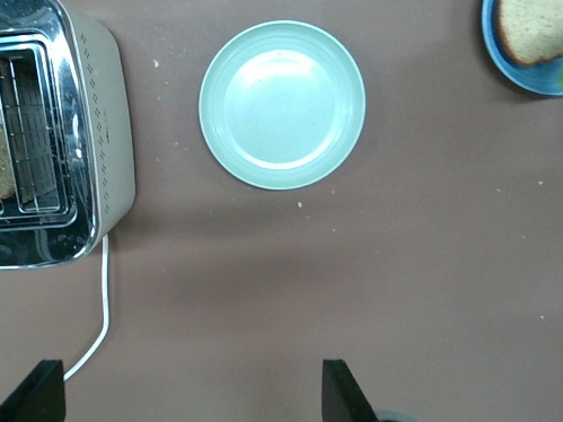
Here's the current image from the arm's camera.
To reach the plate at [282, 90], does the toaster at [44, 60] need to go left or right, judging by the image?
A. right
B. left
A

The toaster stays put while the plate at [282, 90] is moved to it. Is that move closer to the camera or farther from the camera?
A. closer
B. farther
A

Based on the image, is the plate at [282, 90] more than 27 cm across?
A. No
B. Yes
A

